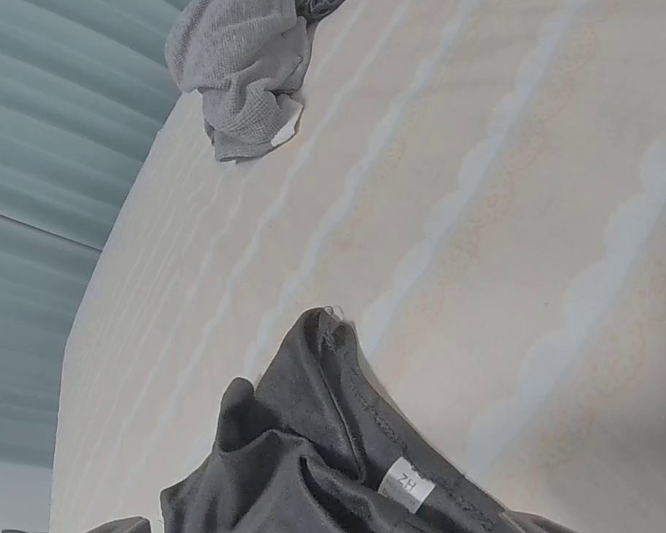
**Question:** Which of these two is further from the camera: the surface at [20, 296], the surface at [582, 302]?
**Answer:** The surface at [20, 296] is further.

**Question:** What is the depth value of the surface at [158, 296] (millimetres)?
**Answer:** It's roughly 456 mm from the lens.

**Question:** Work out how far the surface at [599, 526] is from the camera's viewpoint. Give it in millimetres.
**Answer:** 83 mm or so.

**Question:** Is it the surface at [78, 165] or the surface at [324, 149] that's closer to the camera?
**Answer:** The nearer one is the surface at [324, 149].

